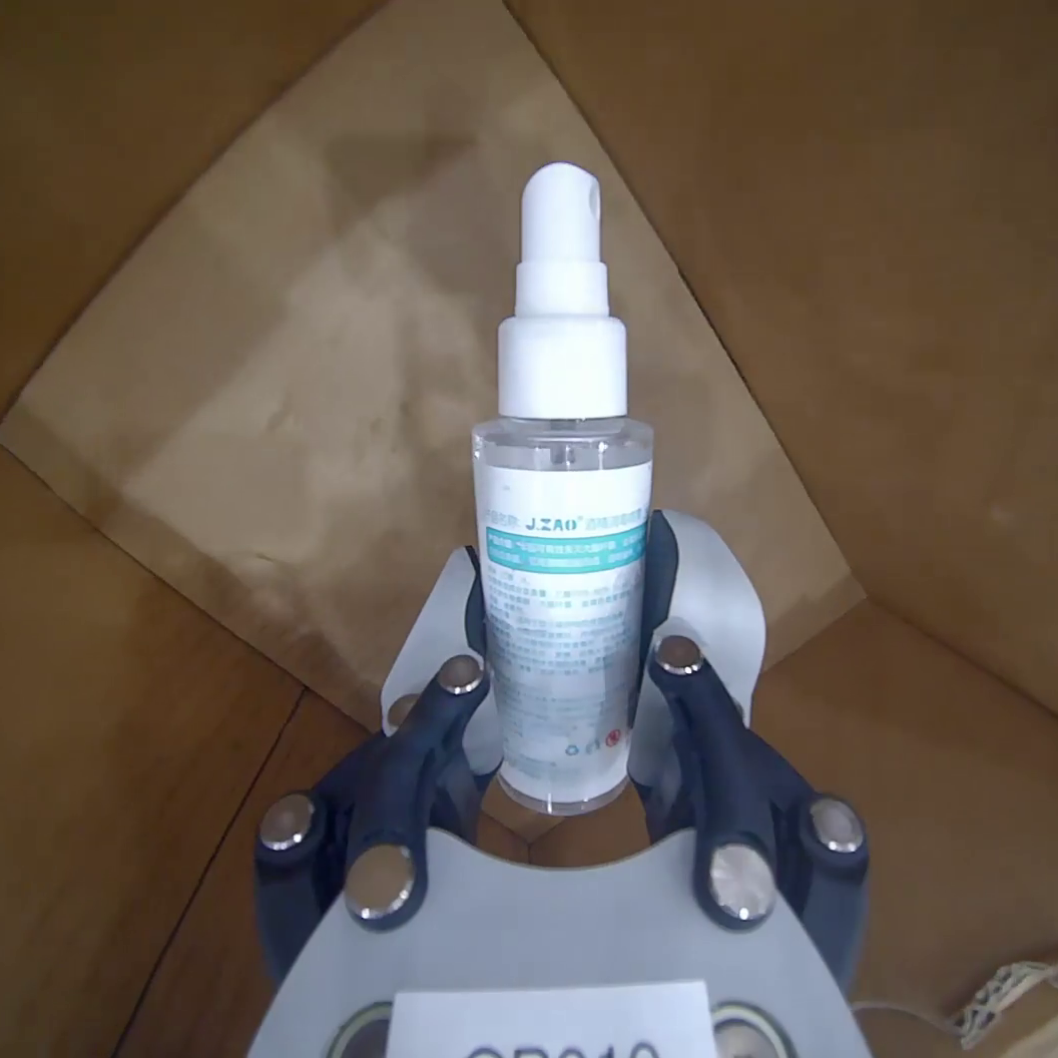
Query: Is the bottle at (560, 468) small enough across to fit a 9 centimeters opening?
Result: yep
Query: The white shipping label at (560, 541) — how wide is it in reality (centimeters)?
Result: roughly 3.3 centimeters
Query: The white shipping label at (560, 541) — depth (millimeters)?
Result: roughly 95 millimeters
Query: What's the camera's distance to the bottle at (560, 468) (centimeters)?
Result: roughly 9.1 centimeters
